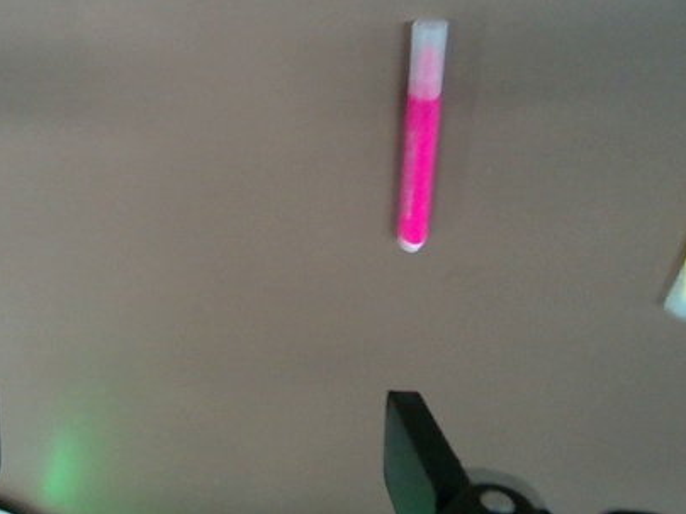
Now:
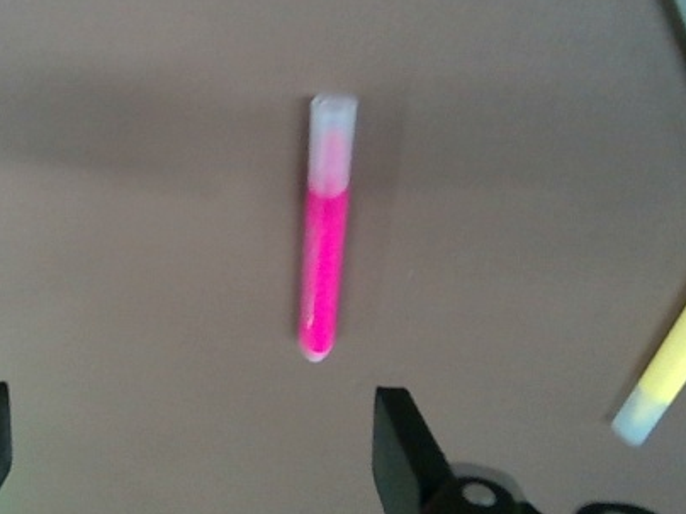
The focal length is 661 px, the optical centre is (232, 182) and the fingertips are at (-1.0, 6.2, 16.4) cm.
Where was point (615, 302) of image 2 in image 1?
[661, 188]
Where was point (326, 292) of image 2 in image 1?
[422, 188]
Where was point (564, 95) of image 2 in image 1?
[610, 8]
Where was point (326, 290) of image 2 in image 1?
[422, 187]
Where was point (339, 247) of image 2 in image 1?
[433, 148]
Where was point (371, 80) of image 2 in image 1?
[457, 5]
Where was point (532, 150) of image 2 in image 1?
[586, 56]
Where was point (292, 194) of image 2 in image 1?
[394, 105]
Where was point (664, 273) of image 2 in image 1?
out of view
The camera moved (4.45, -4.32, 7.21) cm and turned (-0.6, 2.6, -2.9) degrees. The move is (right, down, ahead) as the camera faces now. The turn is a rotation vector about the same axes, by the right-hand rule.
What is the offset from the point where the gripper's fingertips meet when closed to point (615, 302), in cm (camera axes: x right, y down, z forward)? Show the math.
In image 1: (661, 188)
Lens distortion: small
Corrected for the turn = (661, 188) rotated by (0.6, -2.6, 2.9) degrees = (619, 201)
Parallax in y = 201 - 302 = -101 px
Pixels from centre = 201 - 182 = 19 px
Depth = (focal length * move down - pixels from centre * move ahead) / parallax = (661 * (-4.32) - 19 * 7.21) / (-101) = (-2855.52 - 136.99) / (-101) = -2992.51 / (-101) = 29.6 cm
Right of the camera ~ 17.3 cm
Down from the camera ~ 5.5 cm
From the fingertips = (right, down, depth) - fingertips = (17.3, 5.5, 29.6) - (-1.0, 6.2, 16.4) = (18.3, -0.7, 13.2) cm
Between the fingers? no
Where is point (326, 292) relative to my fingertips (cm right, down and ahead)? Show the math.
In image 1: (422, 188)
Lens distortion: small
Corrected for the turn = (422, 188) rotated by (0.6, -2.6, 2.9) degrees = (390, 190)
Parallax in y = 190 - 292 = -102 px
Pixels from centre = 190 - 182 = 8 px
Depth = (focal length * move down - pixels from centre * move ahead) / parallax = (661 * (-4.32) - 8 * 7.21) / (-102) = (-2855.52 - 57.68) / (-102) = -2913.2 / (-102) = 28.6 cm
Right of the camera = (x - centre x) * depth / focal length = (326 - 232) * 28.6 / 661 = 4.1 cm
Down from the camera = (y - centre y) * depth / focal length = (292 - 182) * 28.6 / 661 = 4.8 cm
From the fingertips = (right, down, depth) - fingertips = (4.1, 4.8, 28.6) - (-1.0, 6.2, 16.4) = (5.1, -1.4, 12.2) cm
Between the fingers? no
